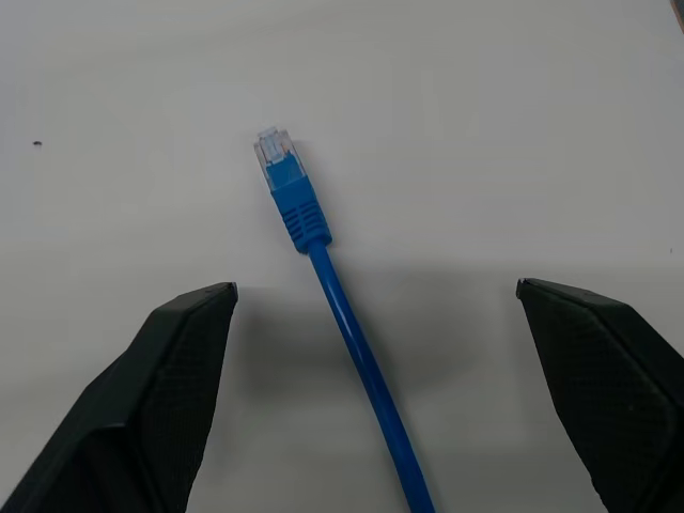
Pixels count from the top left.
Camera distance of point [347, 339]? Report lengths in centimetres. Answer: About 9.9 centimetres
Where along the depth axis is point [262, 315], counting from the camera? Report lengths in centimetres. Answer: About 10.9 centimetres
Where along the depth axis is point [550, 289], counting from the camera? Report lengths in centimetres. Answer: About 8.7 centimetres
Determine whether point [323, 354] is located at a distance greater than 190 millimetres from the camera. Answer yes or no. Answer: No
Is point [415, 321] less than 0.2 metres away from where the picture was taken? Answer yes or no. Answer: Yes
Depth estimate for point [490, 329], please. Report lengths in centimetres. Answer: About 10.7 centimetres
